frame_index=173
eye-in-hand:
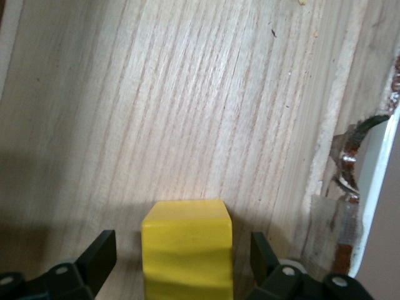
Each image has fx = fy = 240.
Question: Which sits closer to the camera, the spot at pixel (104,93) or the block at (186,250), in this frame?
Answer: The block at (186,250).

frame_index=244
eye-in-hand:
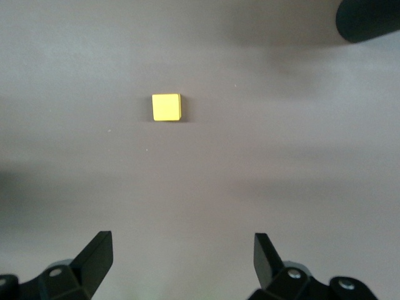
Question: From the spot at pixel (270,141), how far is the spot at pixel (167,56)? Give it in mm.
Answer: 281 millimeters.

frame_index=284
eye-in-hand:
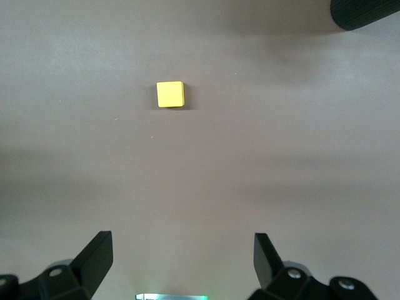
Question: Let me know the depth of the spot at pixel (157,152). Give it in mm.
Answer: 564 millimeters.

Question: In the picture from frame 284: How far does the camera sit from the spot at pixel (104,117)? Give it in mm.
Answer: 546 millimeters.

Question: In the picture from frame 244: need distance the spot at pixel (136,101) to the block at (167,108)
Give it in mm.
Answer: 86 millimeters.

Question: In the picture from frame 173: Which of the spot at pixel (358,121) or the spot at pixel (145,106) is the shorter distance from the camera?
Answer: The spot at pixel (358,121).

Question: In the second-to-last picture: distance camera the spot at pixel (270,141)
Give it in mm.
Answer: 526 millimeters.

